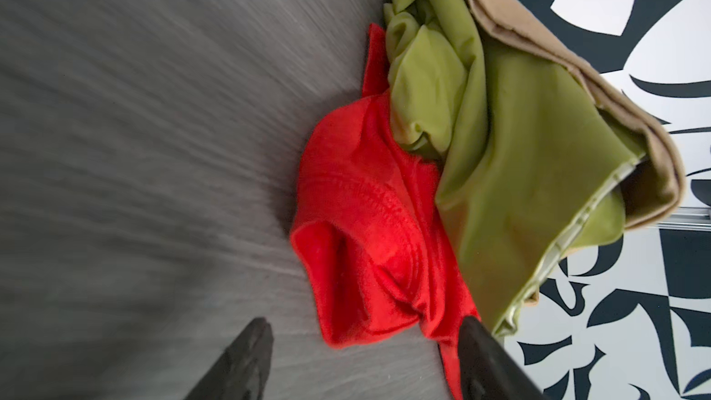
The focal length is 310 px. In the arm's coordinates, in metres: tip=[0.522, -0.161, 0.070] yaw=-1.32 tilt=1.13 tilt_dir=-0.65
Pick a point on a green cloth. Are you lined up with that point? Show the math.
Green cloth: pixel (493, 111)
Spot straight below the gripper: (249, 311)
Offset right in the picture ≈ 0.086 m
Offset up in the picture ≈ 0.083 m
Picture right, in the arm's axes = (cos(yaw), sin(yaw)) = (cos(-1.32), sin(-1.32)) = (0.248, -0.969)
Picture up, in the arm's axes = (-sin(yaw), cos(yaw)) = (0.969, 0.248)
Move = offset right × picture right + offset up × picture up = 0.086 × (0.248, -0.969) + 0.083 × (0.969, 0.248) = (0.102, -0.063) m
New position = tip + move = (0.522, -0.161) + (0.102, -0.063) = (0.624, -0.224) m
Length of the move = √(0.102² + (-0.063)²) = 0.120 m
Lined up (within 0.02 m)? 0.120 ≥ 0.02, so no
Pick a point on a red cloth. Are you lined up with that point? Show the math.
Red cloth: pixel (369, 240)
Spot straight below the gripper: (249, 311)
Offset right in the picture ≈ 0.031 m
Offset up in the picture ≈ 0.024 m
Picture right, in the arm's axes = (cos(yaw), sin(yaw)) = (cos(-1.32), sin(-1.32)) = (0.248, -0.969)
Picture up, in the arm's axes = (-sin(yaw), cos(yaw)) = (0.969, 0.248)
Move = offset right × picture right + offset up × picture up = 0.031 × (0.248, -0.969) + 0.024 × (0.969, 0.248) = (0.031, -0.024) m
New position = tip + move = (0.522, -0.161) + (0.031, -0.024) = (0.553, -0.185) m
Length of the move = √(0.031² + (-0.024)²) = 0.039 m
Lined up (within 0.02 m)? 0.039 ≥ 0.02, so no
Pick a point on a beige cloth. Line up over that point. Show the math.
Beige cloth: pixel (655, 187)
Spot straight below the gripper: (249, 311)
Offset right in the picture ≈ 0.121 m
Offset up in the picture ≈ 0.044 m
Picture right, in the arm's axes = (cos(yaw), sin(yaw)) = (cos(-1.32), sin(-1.32)) = (0.248, -0.969)
Picture up, in the arm's axes = (-sin(yaw), cos(yaw)) = (0.969, 0.248)
Move = offset right × picture right + offset up × picture up = 0.121 × (0.248, -0.969) + 0.044 × (0.969, 0.248) = (0.073, -0.106) m
New position = tip + move = (0.522, -0.161) + (0.073, -0.106) = (0.595, -0.267) m
Length of the move = √(0.073² + (-0.106)²) = 0.129 m
Lined up already (within 0.02 m)? 0.129 ≥ 0.02, so no
